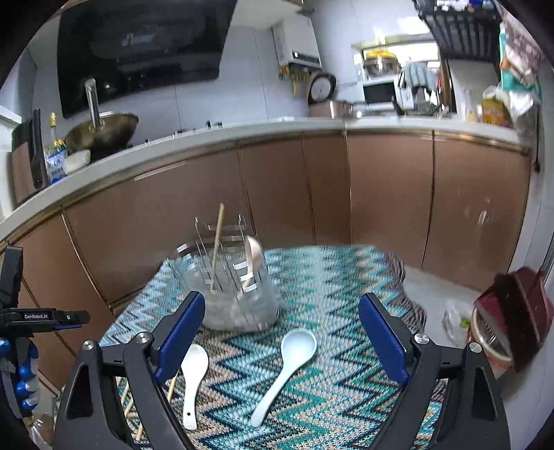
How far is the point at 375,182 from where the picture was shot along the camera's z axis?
0.94m

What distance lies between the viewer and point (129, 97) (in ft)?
2.32

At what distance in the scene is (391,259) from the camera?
42.7 cm

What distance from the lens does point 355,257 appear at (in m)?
0.46

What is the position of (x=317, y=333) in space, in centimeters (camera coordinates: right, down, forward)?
(5.3, 14.7, 29.3)

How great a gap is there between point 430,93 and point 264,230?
119.9 cm

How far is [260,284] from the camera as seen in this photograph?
28.5 centimetres

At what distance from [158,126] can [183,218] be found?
698mm

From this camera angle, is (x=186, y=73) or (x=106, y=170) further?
(x=186, y=73)

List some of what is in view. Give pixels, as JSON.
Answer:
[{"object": "wire rack", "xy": [232, 287]}, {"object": "wok", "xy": [102, 129]}]

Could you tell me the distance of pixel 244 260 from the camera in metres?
0.29

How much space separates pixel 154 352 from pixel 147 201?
1.815 ft

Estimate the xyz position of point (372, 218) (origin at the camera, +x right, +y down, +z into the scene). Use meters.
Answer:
(0.467, -0.089, 1.032)

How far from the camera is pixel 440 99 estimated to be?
76.2 centimetres

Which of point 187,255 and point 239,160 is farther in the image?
point 239,160

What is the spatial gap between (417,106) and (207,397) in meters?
1.56

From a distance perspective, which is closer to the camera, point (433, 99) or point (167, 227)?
point (167, 227)

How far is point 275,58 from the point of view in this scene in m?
1.15
